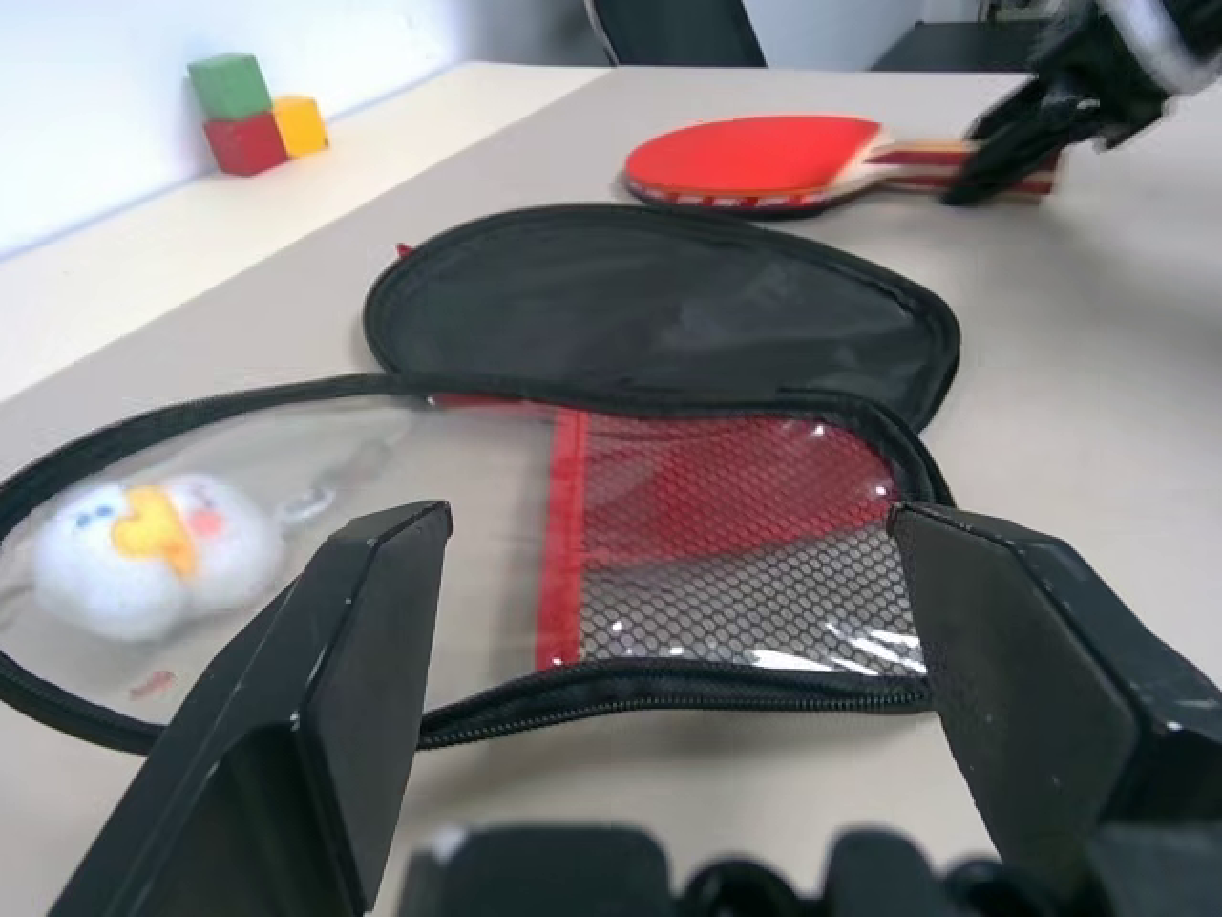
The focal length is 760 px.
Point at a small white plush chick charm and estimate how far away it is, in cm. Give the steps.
Location: (134, 562)
Edge pixels: (148, 485), (167, 633)
Size in the image = sqrt((167 - 148)^2 + (633 - 485)^2) = 149 px
True size ≈ 4.3 cm
Distance = focal length * true size / size in the image = 760 * 4.3 / 149 = 21.9 cm
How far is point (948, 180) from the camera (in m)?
0.411
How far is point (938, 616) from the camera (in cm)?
9.2
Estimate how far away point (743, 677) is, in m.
0.169
